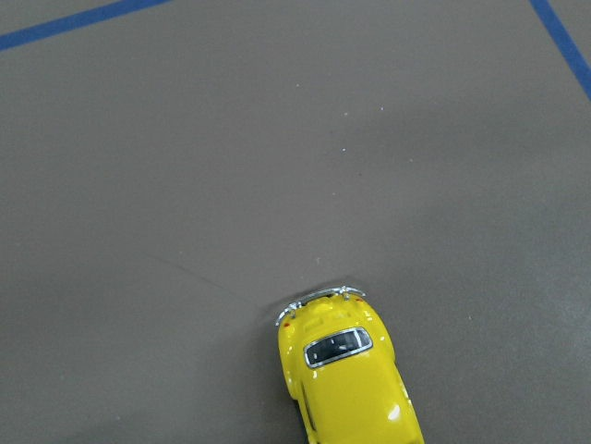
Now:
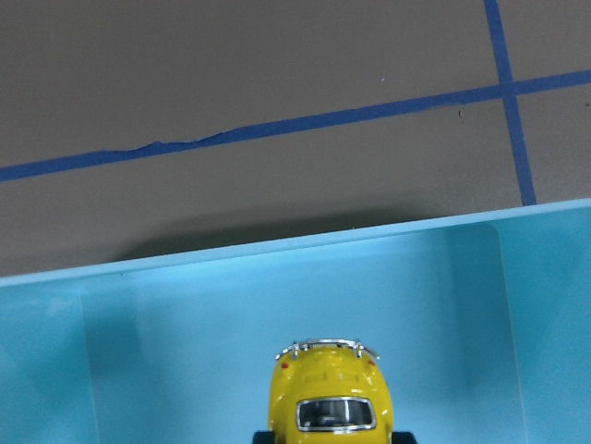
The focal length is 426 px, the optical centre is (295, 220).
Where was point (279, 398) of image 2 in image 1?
moved
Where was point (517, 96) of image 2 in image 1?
out of view
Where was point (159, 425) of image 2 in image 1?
out of view
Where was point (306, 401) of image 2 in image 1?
moved
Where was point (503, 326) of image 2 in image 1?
out of view
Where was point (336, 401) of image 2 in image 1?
moved
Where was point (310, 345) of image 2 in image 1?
moved
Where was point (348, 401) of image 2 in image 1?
moved
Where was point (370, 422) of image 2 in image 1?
moved
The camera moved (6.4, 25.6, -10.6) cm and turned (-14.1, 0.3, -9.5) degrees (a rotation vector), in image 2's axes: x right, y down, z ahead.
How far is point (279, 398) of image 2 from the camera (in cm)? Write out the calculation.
In image 1: it moved, so can't triangulate
Estimated depth ~ 15.6 cm
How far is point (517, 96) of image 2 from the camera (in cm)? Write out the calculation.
In image 1: out of view, so can't triangulate
Estimated depth ~ 31.4 cm
